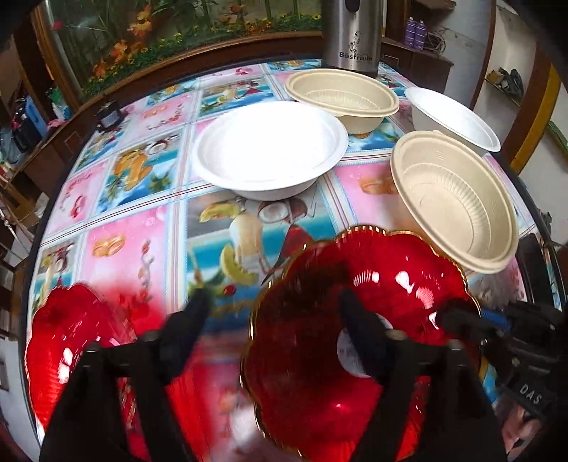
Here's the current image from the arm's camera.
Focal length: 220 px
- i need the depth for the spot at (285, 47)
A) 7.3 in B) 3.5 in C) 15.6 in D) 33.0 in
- D) 33.0 in
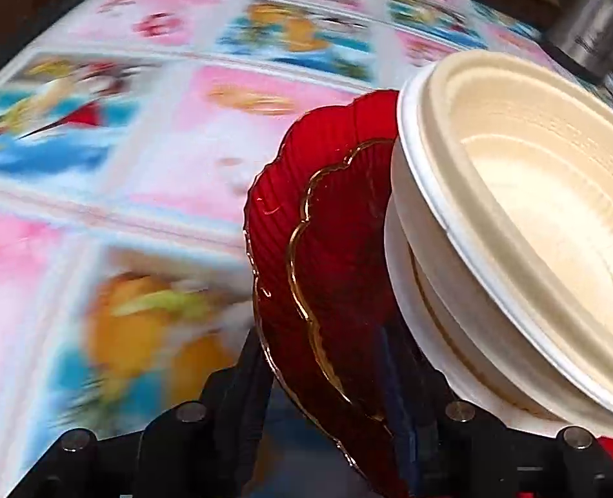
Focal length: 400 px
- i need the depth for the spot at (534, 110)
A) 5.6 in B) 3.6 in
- A) 5.6 in
